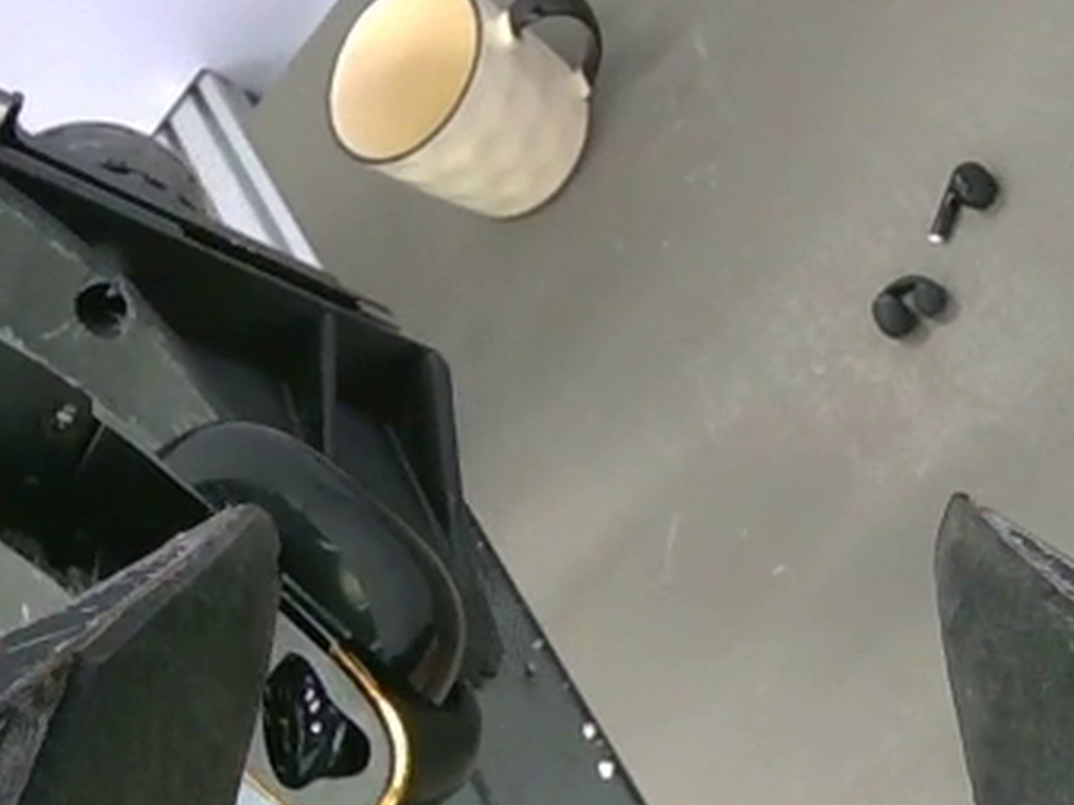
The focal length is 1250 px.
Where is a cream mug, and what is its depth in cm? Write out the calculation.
Location: (448, 99)
Edges: (334, 68), (587, 112)
Size in pixels = sqrt((587 - 334)**2 + (112 - 68)**2) = 257 px
Actual size ~ 11.5 cm
Distance = focal length * actual size / size in pixels = 1250 * 11.5 / 257 = 55.9 cm
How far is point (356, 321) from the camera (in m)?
0.227
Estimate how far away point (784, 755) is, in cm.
45.8
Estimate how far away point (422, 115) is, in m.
0.534
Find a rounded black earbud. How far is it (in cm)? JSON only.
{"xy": [971, 191], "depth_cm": 45.9}
